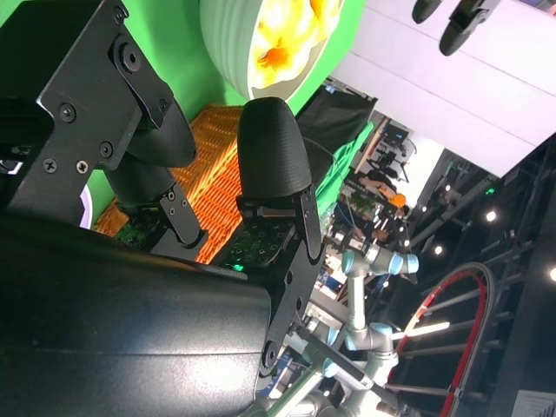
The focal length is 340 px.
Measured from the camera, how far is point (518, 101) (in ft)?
6.651

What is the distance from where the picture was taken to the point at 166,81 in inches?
13.45

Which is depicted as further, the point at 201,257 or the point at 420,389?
the point at 420,389

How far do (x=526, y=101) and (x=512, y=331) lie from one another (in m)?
2.167

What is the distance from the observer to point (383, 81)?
2.435 m

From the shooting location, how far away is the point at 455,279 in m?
4.588

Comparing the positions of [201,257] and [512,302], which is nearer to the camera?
[201,257]

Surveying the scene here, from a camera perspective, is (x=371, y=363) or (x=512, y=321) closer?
(x=371, y=363)

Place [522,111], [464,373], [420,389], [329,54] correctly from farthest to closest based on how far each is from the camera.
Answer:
[420,389] → [464,373] → [522,111] → [329,54]

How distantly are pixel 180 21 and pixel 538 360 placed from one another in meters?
3.490

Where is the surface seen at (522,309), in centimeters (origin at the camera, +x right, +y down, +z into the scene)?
(225.0, 95.6, 312.5)

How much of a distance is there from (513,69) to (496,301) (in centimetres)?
264.9

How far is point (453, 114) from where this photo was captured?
230.6cm

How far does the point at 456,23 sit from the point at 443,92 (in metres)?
2.177

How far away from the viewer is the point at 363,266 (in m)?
1.395

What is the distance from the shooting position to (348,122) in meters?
1.181

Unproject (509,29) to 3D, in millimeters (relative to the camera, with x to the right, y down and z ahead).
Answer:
(1233, -967, 1810)

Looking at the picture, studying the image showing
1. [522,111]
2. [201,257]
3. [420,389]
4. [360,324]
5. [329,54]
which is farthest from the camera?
[420,389]

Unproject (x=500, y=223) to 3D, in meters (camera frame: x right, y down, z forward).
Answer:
(2.929, 0.213, 4.480)

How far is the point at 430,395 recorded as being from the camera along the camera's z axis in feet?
13.108

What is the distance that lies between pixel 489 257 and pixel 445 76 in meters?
3.068

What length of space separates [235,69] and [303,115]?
89.6 cm

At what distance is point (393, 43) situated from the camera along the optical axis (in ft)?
7.221
